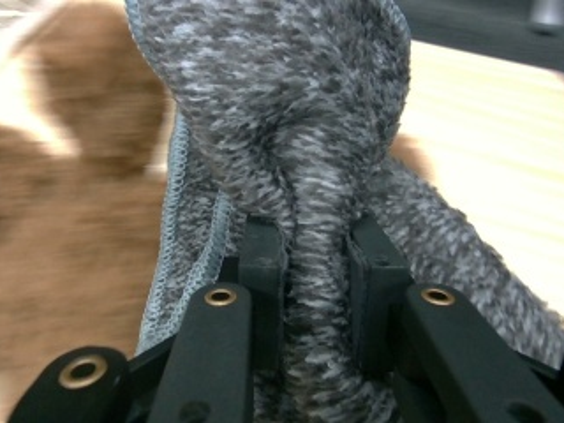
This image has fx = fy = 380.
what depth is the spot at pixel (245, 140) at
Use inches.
3.4 inches
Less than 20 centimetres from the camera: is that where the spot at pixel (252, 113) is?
Yes
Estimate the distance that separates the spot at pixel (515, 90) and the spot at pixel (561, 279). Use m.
0.178 metres
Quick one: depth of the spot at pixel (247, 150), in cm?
8.8 centimetres
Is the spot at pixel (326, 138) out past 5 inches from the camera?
No
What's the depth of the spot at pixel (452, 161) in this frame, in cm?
30.5 centimetres
